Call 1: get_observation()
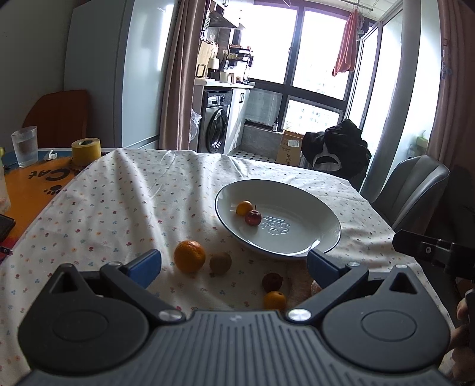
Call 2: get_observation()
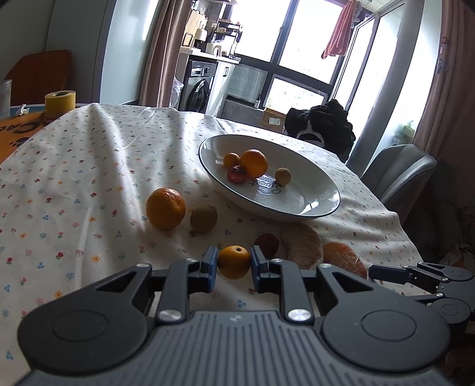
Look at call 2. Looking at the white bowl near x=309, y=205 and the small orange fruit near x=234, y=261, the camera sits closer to the small orange fruit.
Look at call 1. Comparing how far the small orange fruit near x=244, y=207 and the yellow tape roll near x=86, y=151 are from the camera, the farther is the yellow tape roll.
